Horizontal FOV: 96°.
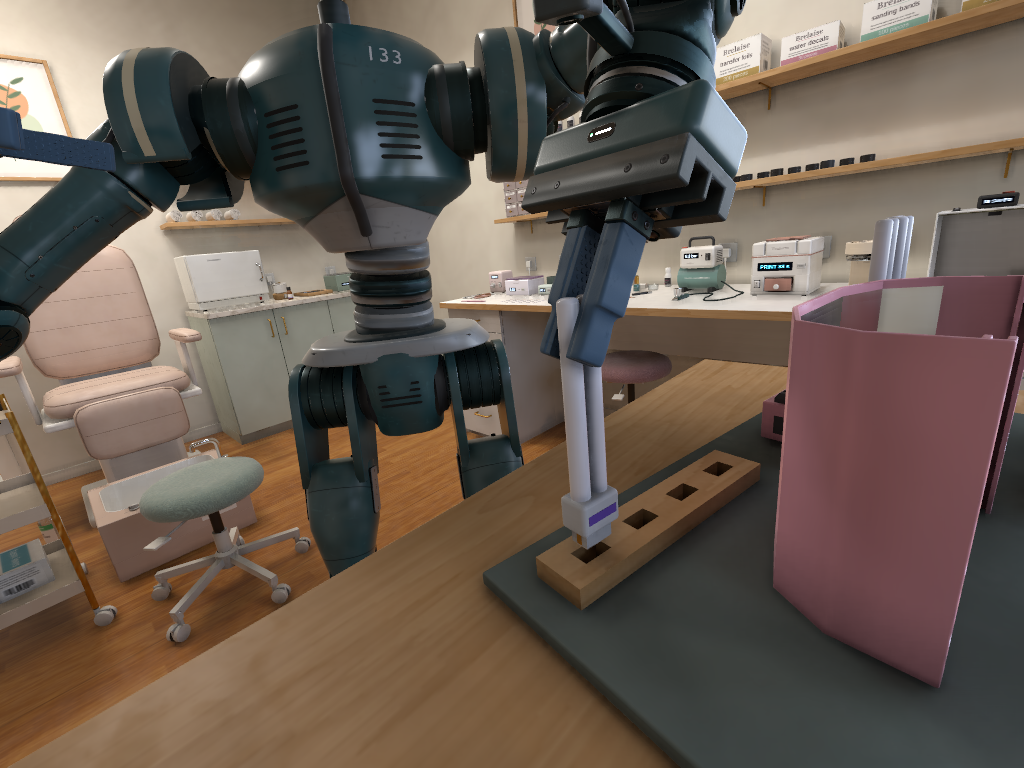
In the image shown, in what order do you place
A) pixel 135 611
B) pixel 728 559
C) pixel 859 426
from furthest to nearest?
pixel 135 611 > pixel 728 559 > pixel 859 426

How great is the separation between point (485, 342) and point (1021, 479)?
65.0 centimetres

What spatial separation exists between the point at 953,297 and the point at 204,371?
147.33 inches

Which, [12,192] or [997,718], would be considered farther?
[12,192]

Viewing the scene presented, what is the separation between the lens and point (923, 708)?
0.659ft

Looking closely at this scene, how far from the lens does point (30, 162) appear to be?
8.125 feet

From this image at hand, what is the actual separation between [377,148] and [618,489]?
46.6 centimetres

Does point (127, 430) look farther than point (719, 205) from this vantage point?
Yes

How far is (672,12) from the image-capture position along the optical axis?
0.754 ft

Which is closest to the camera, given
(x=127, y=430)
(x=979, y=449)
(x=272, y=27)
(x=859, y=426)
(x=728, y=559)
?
(x=979, y=449)

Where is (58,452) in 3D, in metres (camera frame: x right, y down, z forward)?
(-2.662, 0.402, 2.716)

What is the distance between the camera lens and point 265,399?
300.6 cm

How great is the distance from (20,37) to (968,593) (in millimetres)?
4014

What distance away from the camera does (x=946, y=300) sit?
30.9 cm

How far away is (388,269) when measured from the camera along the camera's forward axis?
690 mm

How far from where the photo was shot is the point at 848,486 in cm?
21.3

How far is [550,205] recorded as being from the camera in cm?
27.0

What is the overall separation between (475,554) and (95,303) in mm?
3010

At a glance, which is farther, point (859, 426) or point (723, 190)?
point (723, 190)

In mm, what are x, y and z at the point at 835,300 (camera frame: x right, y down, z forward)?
(209, -54, 299)

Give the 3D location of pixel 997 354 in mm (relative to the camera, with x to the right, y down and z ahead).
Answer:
(174, -11, 165)

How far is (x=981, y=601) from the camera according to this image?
25.0cm

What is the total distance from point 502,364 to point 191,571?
157.3cm
